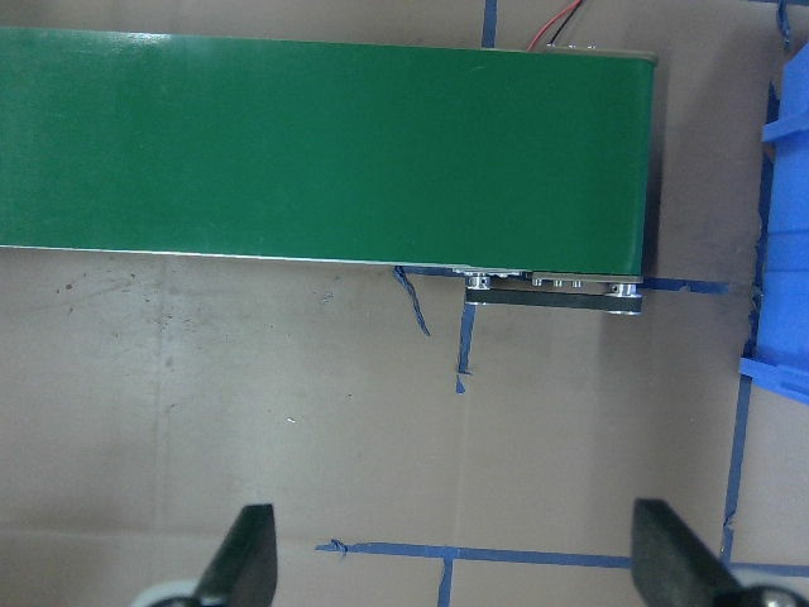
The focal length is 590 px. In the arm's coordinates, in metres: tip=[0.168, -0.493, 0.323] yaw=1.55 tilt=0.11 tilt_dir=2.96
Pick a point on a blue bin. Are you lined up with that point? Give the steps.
Blue bin: pixel (776, 367)
Spot straight below the gripper: (416, 372)
Error right in the picture ≈ 0.270 m
Error up in the picture ≈ 0.004 m
Picture right, in the arm's axes = (cos(yaw), sin(yaw)) = (cos(1.55), sin(1.55)) = (0.021, 1.000)
Picture up, in the arm's axes = (-sin(yaw), cos(yaw)) = (-1.000, 0.021)
Move = error right × picture right + error up × picture up = 0.270 × (0.021, 1.000) + 0.004 × (-1.000, 0.021) = (0.002, 0.270) m
Target = tip + move = (0.168, -0.493) + (0.002, 0.270) = (0.170, -0.223) m
Length of the move = √(0.002² + 0.270²) = 0.270 m
Lined up (within 0.02 m)? 0.270 ≥ 0.02, so no
